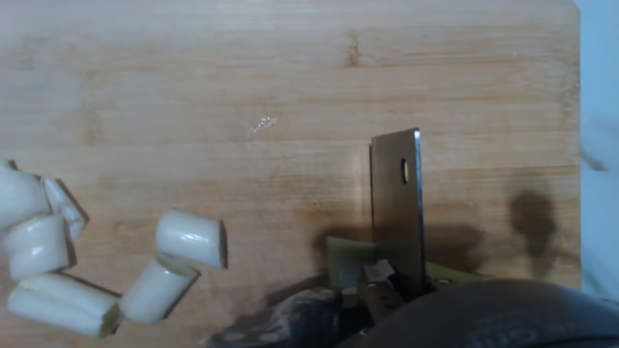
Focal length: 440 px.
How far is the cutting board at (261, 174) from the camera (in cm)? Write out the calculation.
True size ≈ 30.0 cm
Edges: (42, 174), (578, 174)
Apparent size = 578 - 42 = 536 px
Depth = focal length * true size / apparent size = 440 * 30.0 / 536 = 24.6 cm
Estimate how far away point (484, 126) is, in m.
0.250
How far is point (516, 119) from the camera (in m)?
0.252
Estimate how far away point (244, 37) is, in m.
0.238
